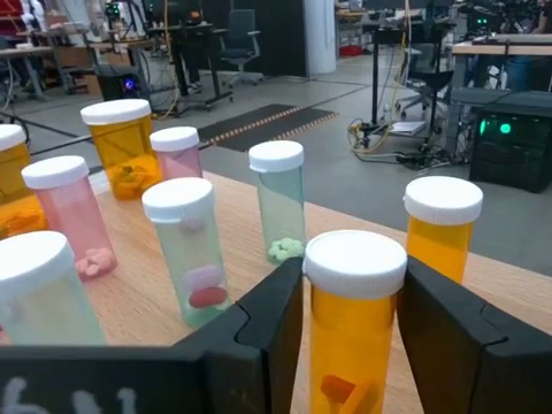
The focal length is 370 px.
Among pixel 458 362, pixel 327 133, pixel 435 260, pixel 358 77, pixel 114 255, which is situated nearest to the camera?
pixel 458 362

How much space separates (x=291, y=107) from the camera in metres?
4.343

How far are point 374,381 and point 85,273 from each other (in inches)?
6.69

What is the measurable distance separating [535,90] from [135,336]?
9.442ft

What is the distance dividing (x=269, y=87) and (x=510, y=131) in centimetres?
361.1

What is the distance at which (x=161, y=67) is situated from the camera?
15.864ft

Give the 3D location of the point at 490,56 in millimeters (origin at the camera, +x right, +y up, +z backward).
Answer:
(1436, 1008, -2348)

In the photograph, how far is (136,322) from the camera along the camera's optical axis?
17.6 centimetres

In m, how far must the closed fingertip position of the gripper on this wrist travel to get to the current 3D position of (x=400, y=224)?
2.020

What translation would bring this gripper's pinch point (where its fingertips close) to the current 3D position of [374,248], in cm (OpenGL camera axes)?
(0.4, 0.8, 1.2)

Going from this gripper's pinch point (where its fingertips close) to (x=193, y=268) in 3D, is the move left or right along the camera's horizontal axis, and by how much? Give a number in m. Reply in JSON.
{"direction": "left", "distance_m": 0.055}

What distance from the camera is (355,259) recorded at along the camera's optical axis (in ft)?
0.299

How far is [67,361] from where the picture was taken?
37 mm

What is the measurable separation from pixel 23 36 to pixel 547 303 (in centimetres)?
637.2

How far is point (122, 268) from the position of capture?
0.214 metres

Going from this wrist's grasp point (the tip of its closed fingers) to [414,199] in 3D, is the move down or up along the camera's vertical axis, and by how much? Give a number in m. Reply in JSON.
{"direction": "up", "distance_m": 0.022}

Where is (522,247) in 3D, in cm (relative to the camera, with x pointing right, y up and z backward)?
(121.6, -20.1, -171.0)

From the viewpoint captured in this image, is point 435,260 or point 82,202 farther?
point 82,202

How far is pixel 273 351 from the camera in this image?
66 mm

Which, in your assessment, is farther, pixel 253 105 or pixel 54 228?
pixel 253 105

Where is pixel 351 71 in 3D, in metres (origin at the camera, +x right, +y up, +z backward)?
(1.130, 2.015, -5.459)

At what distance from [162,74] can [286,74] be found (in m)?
1.784

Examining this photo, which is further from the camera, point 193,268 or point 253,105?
point 253,105

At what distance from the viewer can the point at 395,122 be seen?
318.3cm

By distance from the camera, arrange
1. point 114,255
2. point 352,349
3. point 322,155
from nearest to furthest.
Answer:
point 352,349
point 114,255
point 322,155

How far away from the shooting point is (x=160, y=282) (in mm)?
201

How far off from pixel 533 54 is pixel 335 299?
267.6 cm
